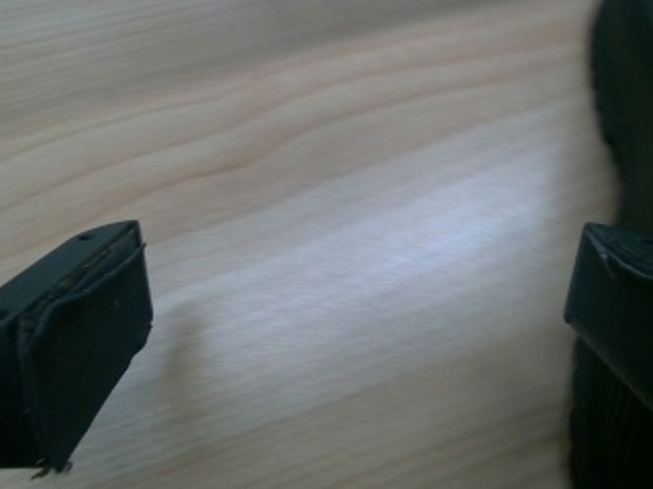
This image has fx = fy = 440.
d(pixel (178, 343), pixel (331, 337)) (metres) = 0.04
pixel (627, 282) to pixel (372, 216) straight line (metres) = 0.07
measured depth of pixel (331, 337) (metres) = 0.11
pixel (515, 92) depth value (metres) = 0.15
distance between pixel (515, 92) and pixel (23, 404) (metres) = 0.15
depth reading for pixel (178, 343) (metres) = 0.11
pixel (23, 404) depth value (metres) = 0.06
